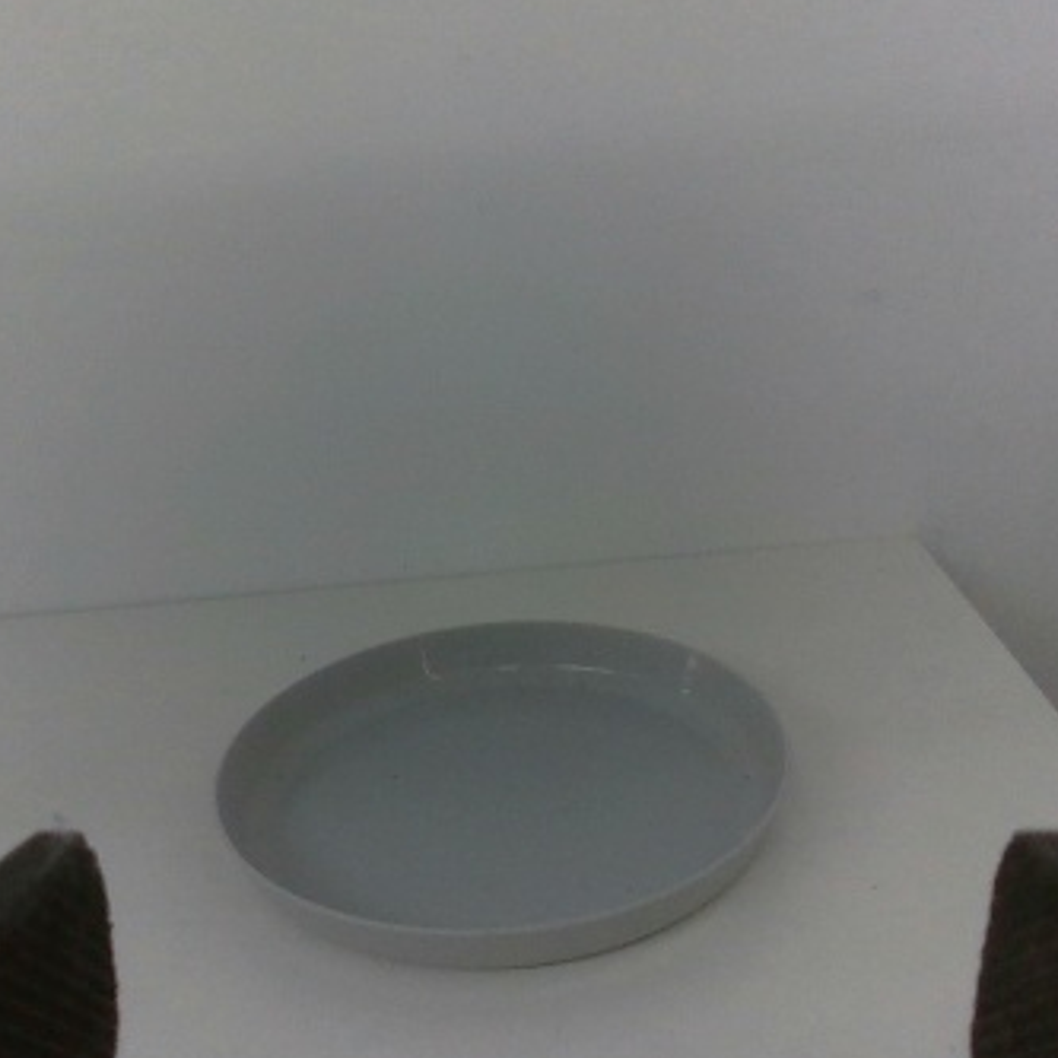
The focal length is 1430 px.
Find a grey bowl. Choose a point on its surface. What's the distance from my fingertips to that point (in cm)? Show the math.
Where the fingertips would meet: at (550, 939), depth ≈ 11.9 cm
Grey bowl: at (503, 776), depth ≈ 49.3 cm
Ahead = object depth - fingertip depth = 49.3 - 11.9 = 37.4 cm
Right of the fingertips ≈ 0.5 cm
Down from the fingertips ≈ 4.4 cm
Straight-line distance = √(ahead² + right² + down²) = √(37.4² + 0.5² + 4.4²) = 37.7 cm
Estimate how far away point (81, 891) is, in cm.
10.9
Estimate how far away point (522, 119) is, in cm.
58.4
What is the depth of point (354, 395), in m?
0.628
